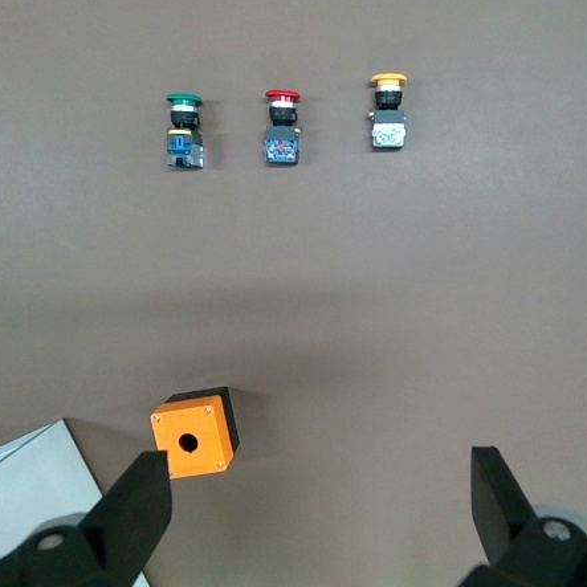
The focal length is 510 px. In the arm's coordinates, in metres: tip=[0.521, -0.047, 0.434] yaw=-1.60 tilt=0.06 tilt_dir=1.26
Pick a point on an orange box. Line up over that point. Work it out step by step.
Orange box: at (194, 427)
Going straight down, the gripper lands at: (361, 283)
Gap right in the picture ≈ -0.186 m
Gap up in the picture ≈ -0.150 m
Picture right, in the arm's axes = (cos(yaw), sin(yaw)) = (cos(-1.60), sin(-1.60)) = (-0.029, -1.000)
Picture up, in the arm's axes = (-sin(yaw), cos(yaw)) = (1.000, -0.029)
Move = gap right × picture right + gap up × picture up = -0.186 × (-0.029, -1.000) + (-0.150) × (1.000, -0.029) = (-0.145, 0.190) m
Target = tip + move = (0.521, -0.047) + (-0.145, 0.190) = (0.376, 0.143) m
Distance to move = √((-0.145)² + 0.190²) = 0.239 m
Already lined up (within 0.02 m)? 0.239 ≥ 0.02, so no
